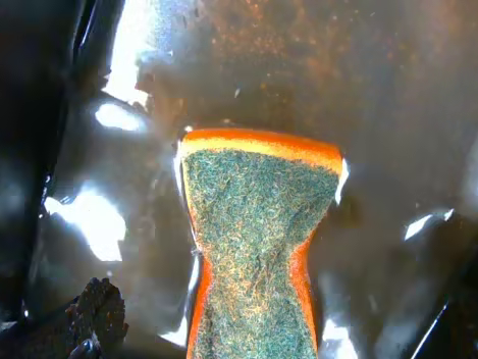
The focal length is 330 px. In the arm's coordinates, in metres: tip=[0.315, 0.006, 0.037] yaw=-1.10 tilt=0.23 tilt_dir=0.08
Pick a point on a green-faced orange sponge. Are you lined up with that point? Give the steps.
Green-faced orange sponge: at (261, 176)
Spot straight below the gripper: (276, 237)
Offset right in the image ~ -0.007 m
Offset up in the image ~ 0.029 m
Image right, in the arm's axes = (cos(yaw), sin(yaw)) = (cos(-1.10), sin(-1.10)) = (0.454, -0.891)
Image up, in the arm's axes = (-sin(yaw), cos(yaw)) = (0.891, 0.454)
Move = offset right * image right + offset up * image up = -0.007 * (0.454, -0.891) + 0.029 * (0.891, 0.454) = (0.023, 0.019) m
Target = tip + move = (0.315, 0.006) + (0.023, 0.019) = (0.338, 0.025) m
Length of the move = sqrt(0.023**2 + 0.019**2) = 0.030 m
Lined up (within 0.02 m)? 0.030 >= 0.02, so no
